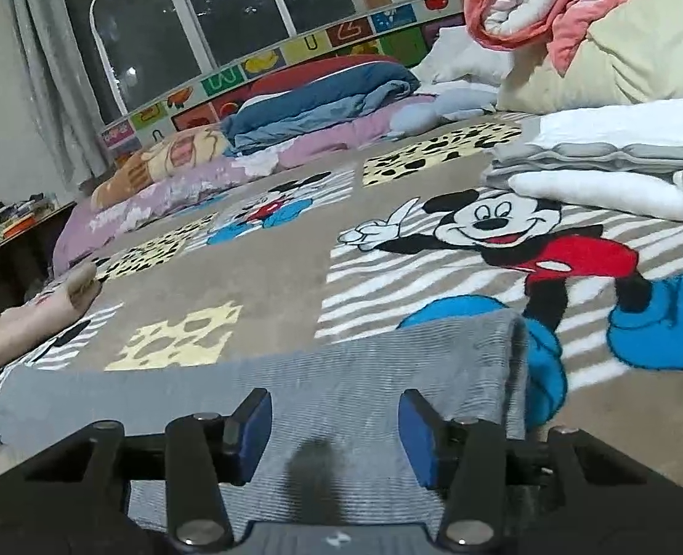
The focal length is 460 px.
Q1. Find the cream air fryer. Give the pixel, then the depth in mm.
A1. not visible

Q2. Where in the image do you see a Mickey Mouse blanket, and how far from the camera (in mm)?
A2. column 649, row 418, 137 mm

